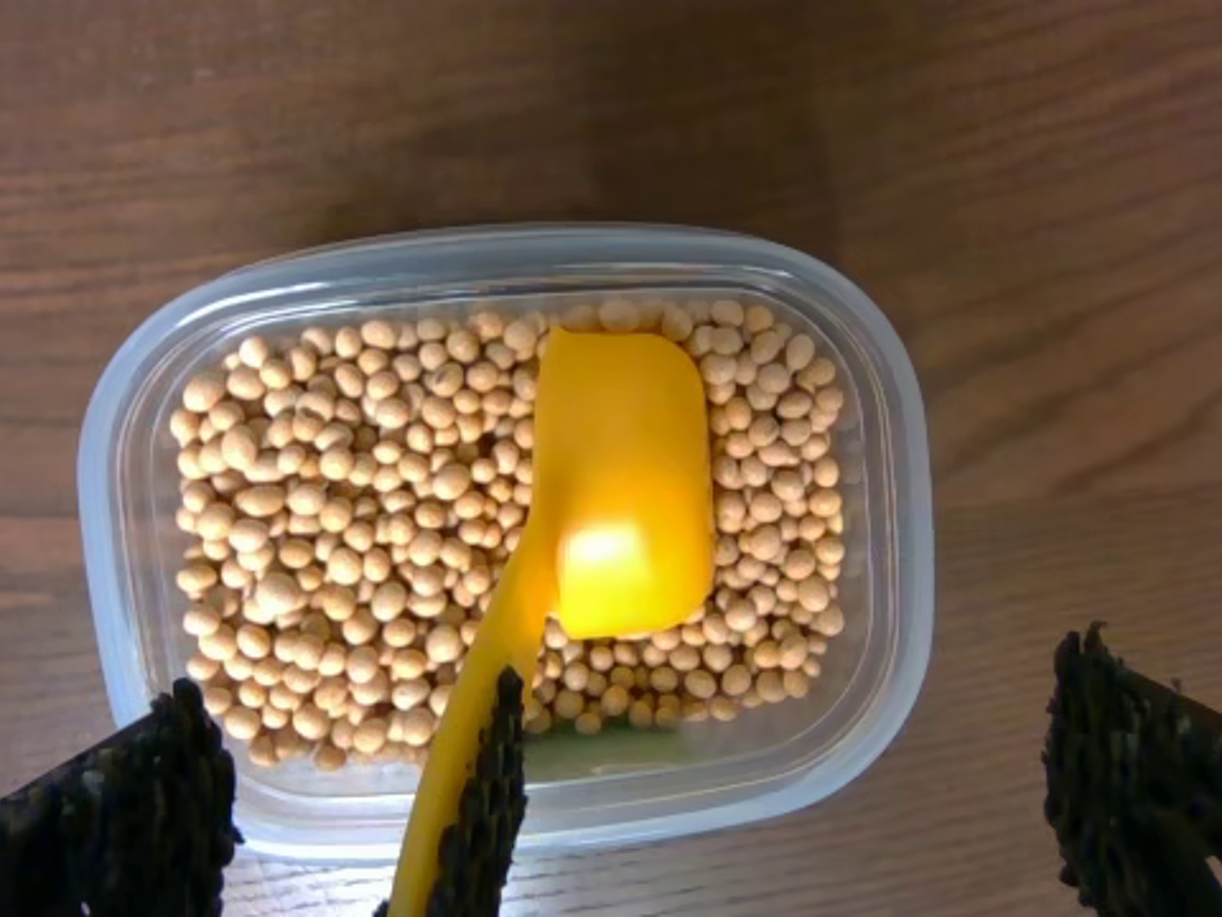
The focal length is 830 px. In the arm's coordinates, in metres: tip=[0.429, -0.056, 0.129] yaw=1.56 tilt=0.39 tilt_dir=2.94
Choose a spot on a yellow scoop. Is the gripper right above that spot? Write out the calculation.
Yellow scoop: pixel (612, 556)
Where the gripper would land: (590, 623)
Offset right in the image ≈ 0.003 m
Offset up in the image ≈ 0.014 m
Image right, in the arm's axes = (cos(yaw), sin(yaw)) = (cos(1.56), sin(1.56)) = (0.011, 1.000)
Image up, in the arm's axes = (-sin(yaw), cos(yaw)) = (-1.000, 0.011)
Move = offset right * image right + offset up * image up = 0.003 * (0.011, 1.000) + 0.014 * (-1.000, 0.011) = (-0.014, 0.003) m
Goal = tip + move = (0.429, -0.056) + (-0.014, 0.003) = (0.415, -0.053) m
Distance to move = sqrt((-0.014)^2 + 0.003^2) = 0.014 m
Lined up (within 0.02 m)? 0.014 < 0.02, so yes
